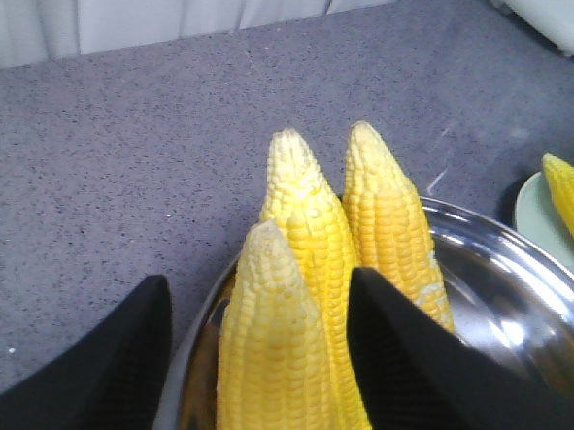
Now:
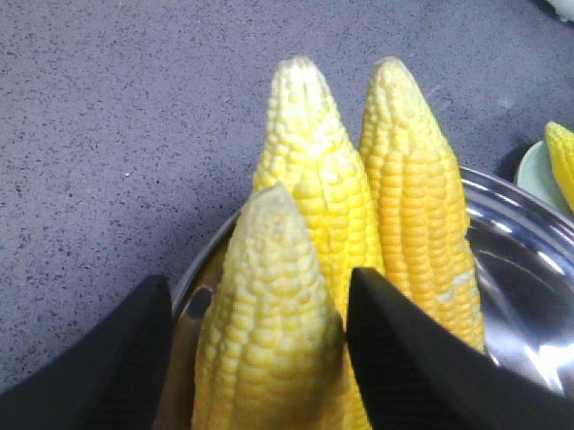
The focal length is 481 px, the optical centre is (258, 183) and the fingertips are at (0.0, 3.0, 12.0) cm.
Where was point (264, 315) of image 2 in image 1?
[261, 306]
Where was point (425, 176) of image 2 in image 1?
[392, 209]
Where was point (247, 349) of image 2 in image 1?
[250, 330]
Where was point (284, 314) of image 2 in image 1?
[274, 305]
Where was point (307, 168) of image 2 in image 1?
[295, 206]
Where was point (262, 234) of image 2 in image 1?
[258, 252]
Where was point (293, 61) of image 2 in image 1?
[283, 133]
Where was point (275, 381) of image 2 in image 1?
[269, 351]
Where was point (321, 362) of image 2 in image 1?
[302, 338]
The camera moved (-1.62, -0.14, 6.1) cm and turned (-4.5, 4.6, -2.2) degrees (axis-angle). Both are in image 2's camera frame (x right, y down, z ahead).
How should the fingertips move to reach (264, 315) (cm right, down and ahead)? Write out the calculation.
Match in image 1: (261, 306)
Lens distortion: small
Corrected for the turn = (261, 306) rotated by (4.5, -4.6, 2.2) degrees = (219, 266)
Disparity in y = 266 - 315 = -49 px
Pixels from centre = 266 - 183 = 83 px
Depth = (focal length * move down - pixels from centre * move ahead) / disparity = (481 * (-0.14) - 83 * 6.1) / (-49) = (-67.34 - 506.3) / (-49) = -573.64 / (-49) = 11.7 cm
Right of the camera = (x - centre x) * depth / focal length = (264 - 258) * 11.7 / 481 = 0.1 cm
Down from the camera = (y - centre y) * depth / focal length = (315 - 183) * 11.7 / 481 = 3.2 cm
Offset = (right, down, depth) - fingertips = (0.1, 3.2, 11.7) - (0.0, 3.0, 12.0) = (0.1, 0.2, -0.3) cm
Is that point where the fingertips would close? yes
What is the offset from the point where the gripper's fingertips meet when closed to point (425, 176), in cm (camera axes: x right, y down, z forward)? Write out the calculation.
Match in image 1: (392, 209)
Lens distortion: small
Corrected for the turn = (392, 209) rotated by (4.5, -4.6, 2.2) degrees = (351, 175)
Disparity in x = 351 - 425 = -74 px
Pixels from centre = 351 - 258 = 93 px
Depth = (focal length * move right - pixels from centre * move ahead) / disparity = (481 * (-1.62) - 93 * 6.1) / (-74) = (-779.22 - 567.3) / (-74) = -1346.52 / (-74) = 18.2 cm
Right of the camera = (x - centre x) * depth / focal length = (425 - 258) * 18.2 / 481 = 6.3 cm
Down from the camera = (y - centre y) * depth / focal length = (176 - 183) * 18.2 / 481 = -0.3 cm
Offset = (right, down, depth) - fingertips = (6.3, -0.3, 18.2) - (0.0, 3.0, 12.0) = (6.3, -3.3, 6.2) cm
Is that point where the fingertips would close? no
